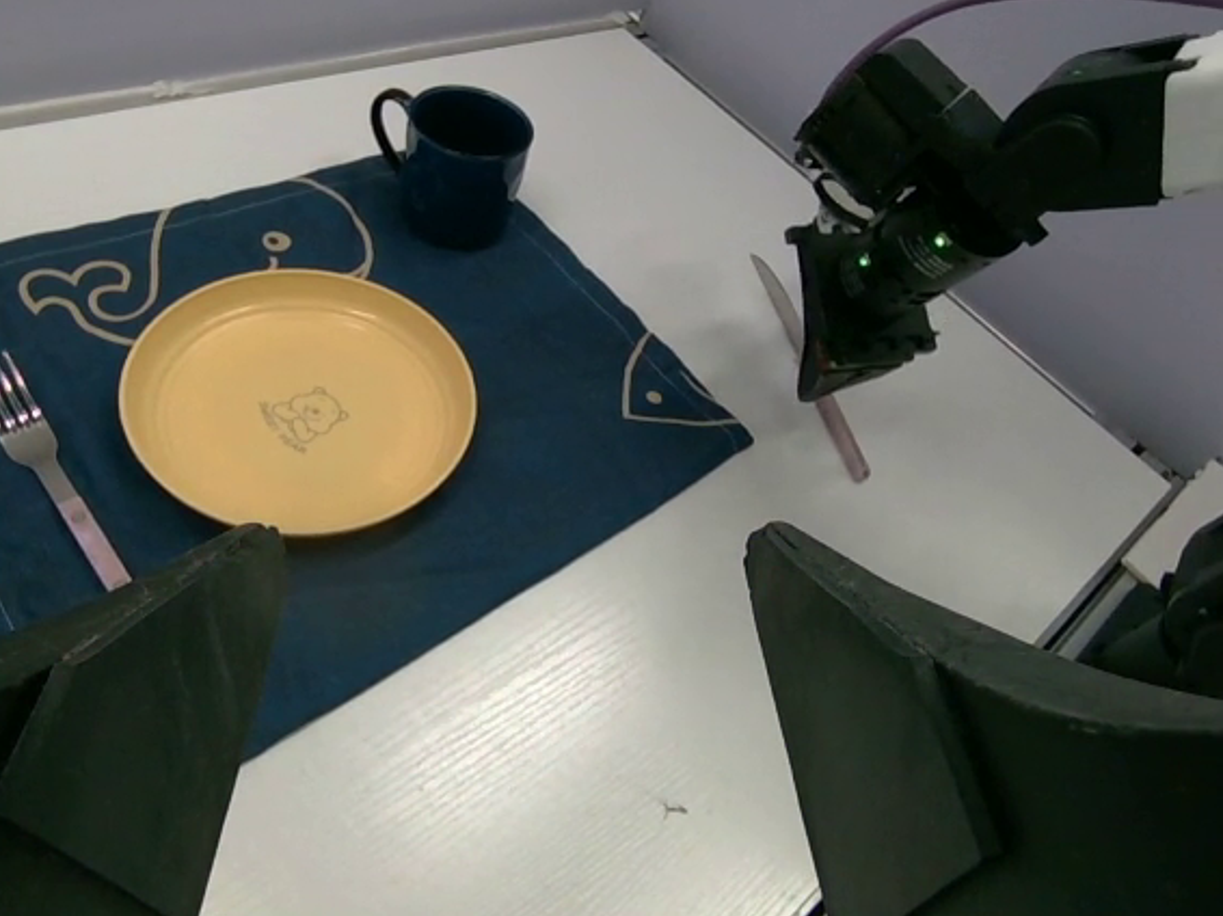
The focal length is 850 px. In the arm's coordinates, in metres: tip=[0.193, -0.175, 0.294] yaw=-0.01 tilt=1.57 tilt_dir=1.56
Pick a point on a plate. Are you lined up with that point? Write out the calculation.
Plate: at (299, 400)
Going straight down, the gripper lands at: (383, 882)
Gap right in the image ≈ -0.082 m
Gap up in the image ≈ 0.256 m
Image right, in the arm's axes = (cos(yaw), sin(yaw)) = (cos(-0.01), sin(-0.01)) = (1.000, -0.010)
Image up, in the arm's axes = (-sin(yaw), cos(yaw)) = (0.010, 1.000)
Move = gap right × image right + gap up × image up = -0.082 × (1.000, -0.010) + 0.256 × (0.010, 1.000) = (-0.079, 0.257) m
New position = tip + move = (0.193, -0.175) + (-0.079, 0.257) = (0.114, 0.082) m
Length of the move = √((-0.079)² + 0.257²) = 0.269 m
Lined up (within 0.02 m)? 0.269 ≥ 0.02, so no
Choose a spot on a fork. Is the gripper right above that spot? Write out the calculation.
Fork: at (16, 418)
Going straight down, the gripper lands at: (383, 882)
Gap right in the image ≈ -0.225 m
Gap up in the image ≈ 0.216 m
Image right, in the arm's axes = (cos(yaw), sin(yaw)) = (cos(-0.01), sin(-0.01)) = (1.000, -0.010)
Image up, in the arm's axes = (-sin(yaw), cos(yaw)) = (0.010, 1.000)
Move = gap right × image right + gap up × image up = -0.225 × (1.000, -0.010) + 0.216 × (0.010, 1.000) = (-0.223, 0.218) m
New position = tip + move = (0.193, -0.175) + (-0.223, 0.218) = (-0.030, 0.043) m
Length of the move = √((-0.223)² + 0.218²) = 0.312 m
Lined up (within 0.02 m)? 0.312 ≥ 0.02, so no
